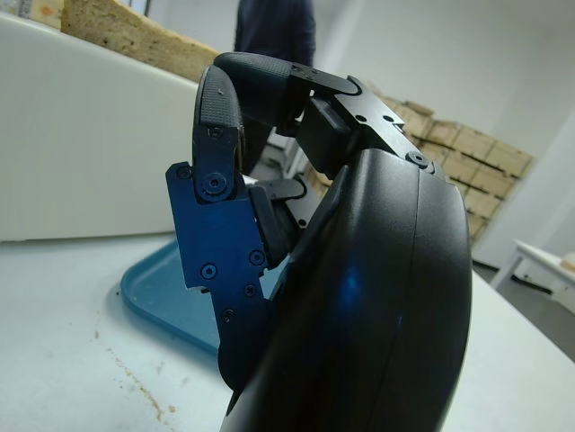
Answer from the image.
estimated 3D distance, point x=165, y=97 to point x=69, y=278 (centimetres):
16.9
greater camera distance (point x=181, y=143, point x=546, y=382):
point x=546, y=382
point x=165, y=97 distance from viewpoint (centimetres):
23.3
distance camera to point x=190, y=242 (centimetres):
7.2
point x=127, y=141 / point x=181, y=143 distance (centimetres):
4.7
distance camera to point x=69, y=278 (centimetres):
21.7
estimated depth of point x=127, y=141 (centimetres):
23.5
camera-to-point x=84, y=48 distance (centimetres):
18.5
